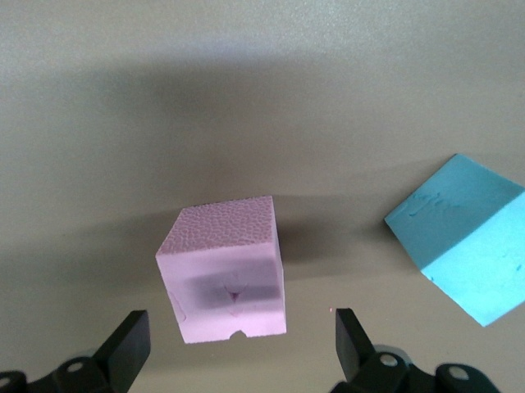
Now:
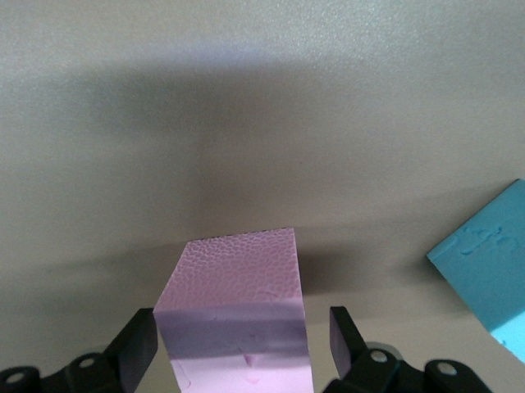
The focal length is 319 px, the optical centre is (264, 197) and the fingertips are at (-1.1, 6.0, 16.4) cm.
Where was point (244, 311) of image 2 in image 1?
[227, 254]
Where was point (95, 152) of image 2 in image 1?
[104, 131]
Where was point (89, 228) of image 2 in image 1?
[98, 197]
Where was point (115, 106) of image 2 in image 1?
[121, 92]
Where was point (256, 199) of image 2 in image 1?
[240, 171]
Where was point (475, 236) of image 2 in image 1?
[420, 200]
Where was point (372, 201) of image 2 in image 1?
[338, 173]
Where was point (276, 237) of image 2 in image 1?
[256, 203]
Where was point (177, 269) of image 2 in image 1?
[174, 227]
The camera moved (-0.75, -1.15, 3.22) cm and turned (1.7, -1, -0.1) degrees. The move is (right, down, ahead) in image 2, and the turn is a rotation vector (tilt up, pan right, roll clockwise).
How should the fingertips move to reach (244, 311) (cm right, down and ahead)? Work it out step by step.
Same point in image 1: (227, 254)
Lens distortion: small
With the camera's turn undone = (227, 254) rotated by (-1.7, 1, 0.1) degrees = (232, 264)
Disparity in y = 264 - 311 = -47 px
Pixels from centre = 264 - 197 = 67 px
Depth = (focal length * move down - pixels from centre * move ahead) / disparity = (319 * (-1.15) - 67 * 3.22) / (-47) = (-366.85 - 215.74) / (-47) = -582.59 / (-47) = 12.4 cm
Right of the camera = (x - centre x) * depth / focal length = (244 - 264) * 12.4 / 319 = -0.8 cm
Down from the camera = (y - centre y) * depth / focal length = (311 - 197) * 12.4 / 319 = 4.4 cm
From the fingertips = (right, down, depth) - fingertips = (-0.8, 4.4, 12.4) - (-1.1, 6.0, 16.4) = (0.3, -1.6, -4.0) cm
Between the fingers? no
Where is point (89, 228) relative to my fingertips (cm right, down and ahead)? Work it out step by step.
Same point in image 1: (98, 197)
Lens distortion: small
With the camera's turn undone = (98, 197) rotated by (-1.7, 1, 0.1) degrees = (105, 206)
Disparity in y = 206 - 228 = -22 px
Pixels from centre = 206 - 197 = 9 px
Depth = (focal length * move down - pixels from centre * move ahead) / disparity = (319 * (-1.15) - 9 * 3.22) / (-22) = (-366.85 - 28.98) / (-22) = -395.83 / (-22) = 18.0 cm
Right of the camera = (x - centre x) * depth / focal length = (89 - 264) * 18.0 / 319 = -9.9 cm
Down from the camera = (y - centre y) * depth / focal length = (228 - 197) * 18.0 / 319 = 1.7 cm
From the fingertips = (right, down, depth) - fingertips = (-9.9, 1.7, 18.0) - (-1.1, 6.0, 16.4) = (-8.8, -4.3, 1.6) cm
Between the fingers? no
